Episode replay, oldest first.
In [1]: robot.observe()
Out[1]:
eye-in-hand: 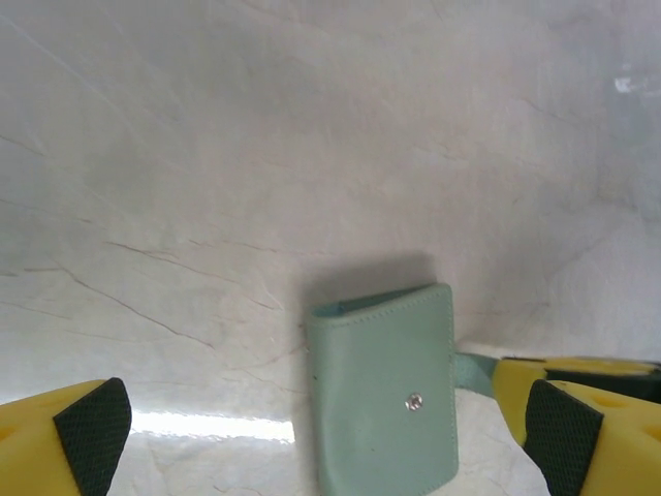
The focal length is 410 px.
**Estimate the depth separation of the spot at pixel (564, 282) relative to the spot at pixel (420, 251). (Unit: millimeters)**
60 mm

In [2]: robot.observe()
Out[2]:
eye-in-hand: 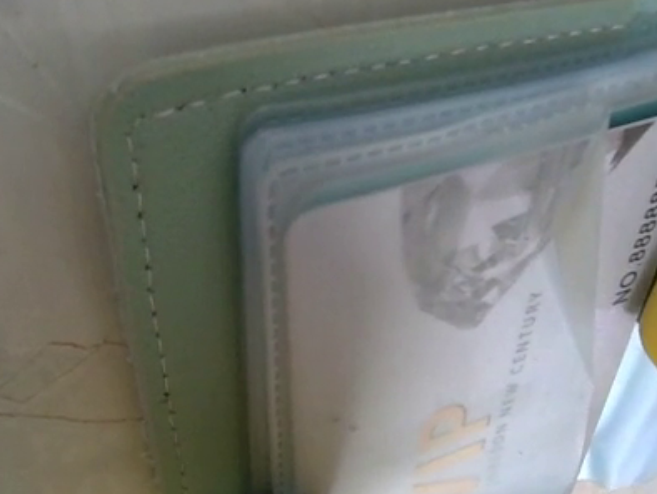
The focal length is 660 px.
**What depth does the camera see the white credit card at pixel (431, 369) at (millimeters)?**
85 mm

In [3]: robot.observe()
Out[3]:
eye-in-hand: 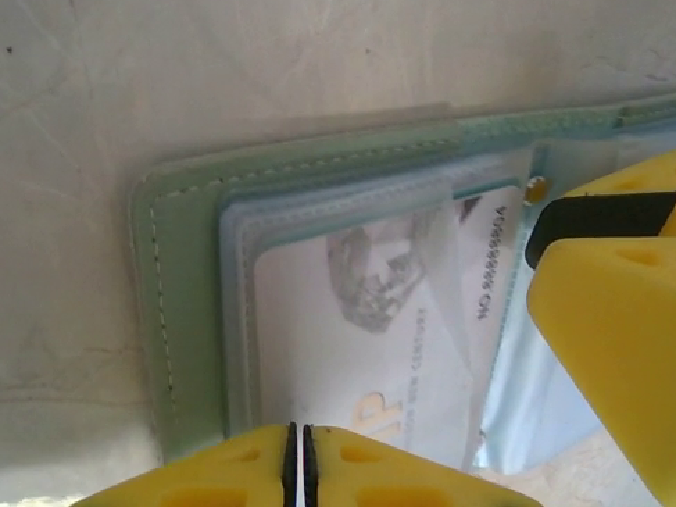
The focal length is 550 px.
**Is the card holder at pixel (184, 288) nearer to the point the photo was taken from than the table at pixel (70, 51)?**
No

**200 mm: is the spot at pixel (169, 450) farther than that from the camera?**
No

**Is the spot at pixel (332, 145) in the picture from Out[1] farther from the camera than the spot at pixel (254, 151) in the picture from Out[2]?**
Yes

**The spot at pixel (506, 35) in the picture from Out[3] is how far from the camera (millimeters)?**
98 mm

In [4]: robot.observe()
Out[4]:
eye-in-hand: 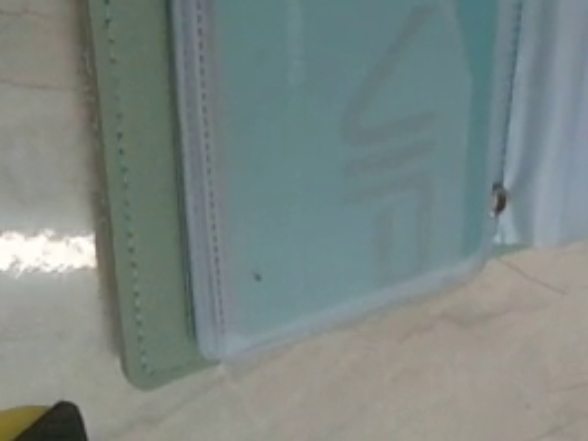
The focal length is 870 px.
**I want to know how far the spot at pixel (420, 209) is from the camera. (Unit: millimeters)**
166 mm

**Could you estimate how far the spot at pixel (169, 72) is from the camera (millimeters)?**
131 mm

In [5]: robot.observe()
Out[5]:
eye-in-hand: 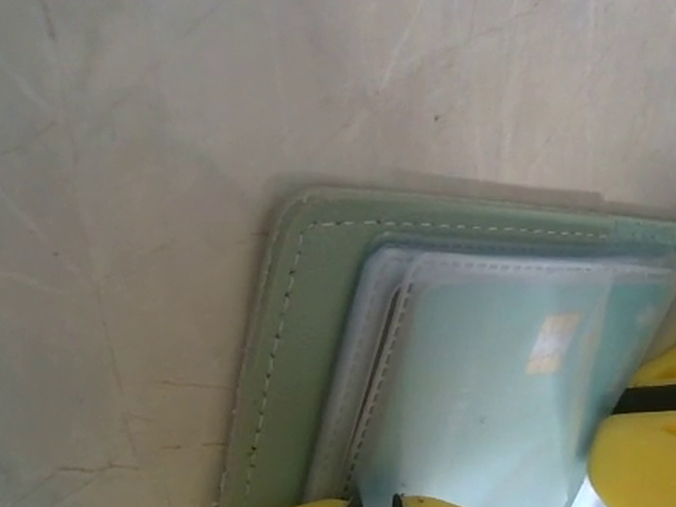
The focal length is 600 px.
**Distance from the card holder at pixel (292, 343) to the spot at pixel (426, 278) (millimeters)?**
20 mm

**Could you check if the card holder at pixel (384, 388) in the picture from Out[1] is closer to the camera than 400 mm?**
Yes

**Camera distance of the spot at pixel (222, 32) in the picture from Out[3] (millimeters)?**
71 mm

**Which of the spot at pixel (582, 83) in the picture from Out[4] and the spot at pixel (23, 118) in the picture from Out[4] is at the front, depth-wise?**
The spot at pixel (23, 118) in the picture from Out[4]

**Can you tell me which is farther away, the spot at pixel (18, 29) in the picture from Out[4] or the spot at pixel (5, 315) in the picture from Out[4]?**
The spot at pixel (5, 315) in the picture from Out[4]

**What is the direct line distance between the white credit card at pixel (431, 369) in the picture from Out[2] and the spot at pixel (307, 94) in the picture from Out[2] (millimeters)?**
40 mm

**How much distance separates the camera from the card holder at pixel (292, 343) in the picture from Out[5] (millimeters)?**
77 mm

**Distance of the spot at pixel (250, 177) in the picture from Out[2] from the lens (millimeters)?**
63 mm

